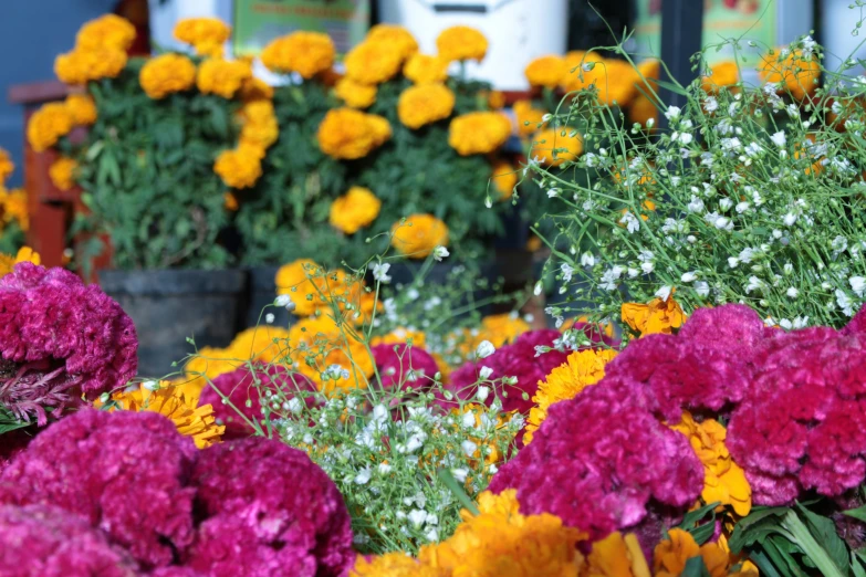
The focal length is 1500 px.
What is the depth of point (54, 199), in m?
2.438
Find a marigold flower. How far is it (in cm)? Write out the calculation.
Position in the image: (717, 464)
Opposite edges: (687, 411), (743, 516)
Span in the image = √((743 - 687)² + (516 - 411)²) = 119 px
True span ≈ 6.7 cm
Distance = focal length · true span / span in the image = 1500 · 6.7 / 119 = 84.5 cm
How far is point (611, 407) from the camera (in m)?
0.800
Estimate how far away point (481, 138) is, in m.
2.336
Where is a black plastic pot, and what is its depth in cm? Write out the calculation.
Position in the image: (177, 311)
Opposite edges: (126, 313), (241, 308)
Span in the image = √((241 - 126)² + (313 - 308)²) = 115 px
True span ≈ 17.2 cm
Distance = focal length · true span / span in the image = 1500 · 17.2 / 115 = 224.3 cm
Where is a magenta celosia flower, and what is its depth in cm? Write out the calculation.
Position in the image: (603, 463)
Opposite edges: (501, 468), (698, 461)
Span in the image = √((698 - 501)² + (468 - 461)²) = 197 px
True span ≈ 10.3 cm
Distance = focal length · true span / span in the image = 1500 · 10.3 / 197 = 78.4 cm
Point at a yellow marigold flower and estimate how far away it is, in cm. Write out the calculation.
Position in the image: (507, 543)
Opposite edges: (423, 547), (584, 538)
Span in the image = √((584 - 423)² + (547 - 538)²) = 161 px
True span ≈ 8.1 cm
Distance = focal length · true span / span in the image = 1500 · 8.1 / 161 = 75.5 cm
